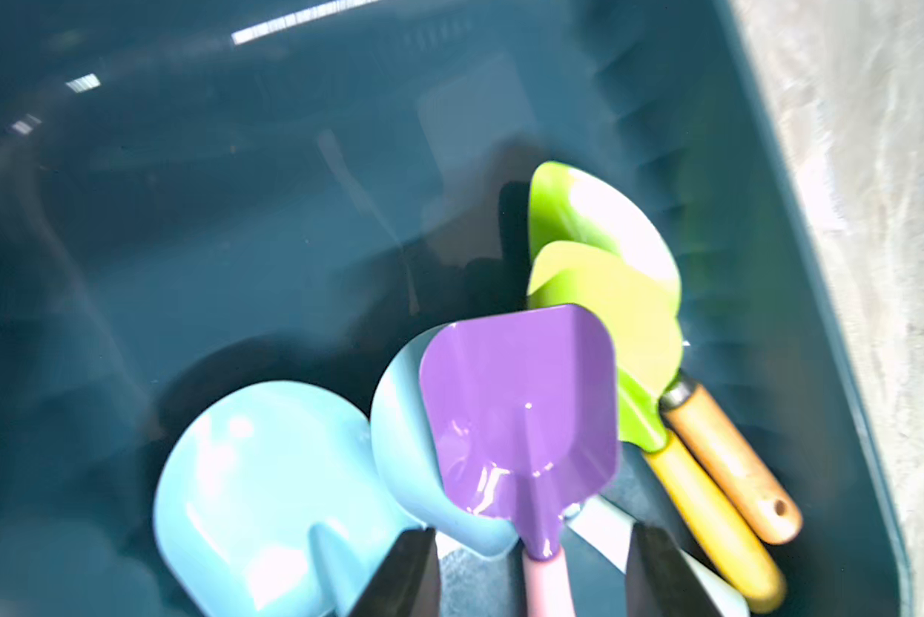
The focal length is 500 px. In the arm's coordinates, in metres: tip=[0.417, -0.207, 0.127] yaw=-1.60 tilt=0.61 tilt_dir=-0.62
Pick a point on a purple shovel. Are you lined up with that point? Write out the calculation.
Purple shovel: pixel (516, 375)
Spot straight below the gripper: (443, 429)
Error right in the image ≈ 0.025 m
Error up in the image ≈ 0.017 m
Image right, in the arm's axes = (cos(yaw), sin(yaw)) = (cos(-1.60), sin(-1.60)) = (-0.029, -1.000)
Image up, in the arm's axes = (-sin(yaw), cos(yaw)) = (1.000, -0.029)
Move = error right × image right + error up × image up = 0.025 × (-0.029, -1.000) + 0.017 × (1.000, -0.029) = (0.016, -0.025) m
Target = tip + move = (0.417, -0.207) + (0.016, -0.025) = (0.433, -0.232) m
Length of the move = √(0.016² + (-0.025)²) = 0.030 m
Lined up (within 0.02 m)? 0.030 ≥ 0.02, so no
